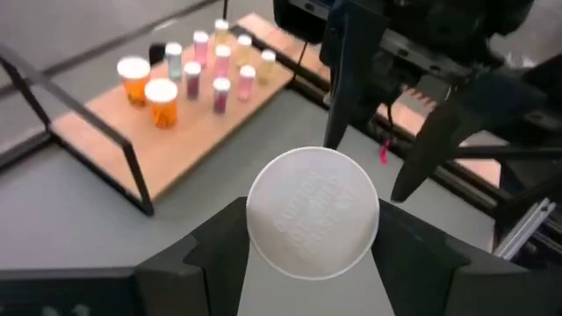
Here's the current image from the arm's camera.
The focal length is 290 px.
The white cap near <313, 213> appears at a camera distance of 93 mm.
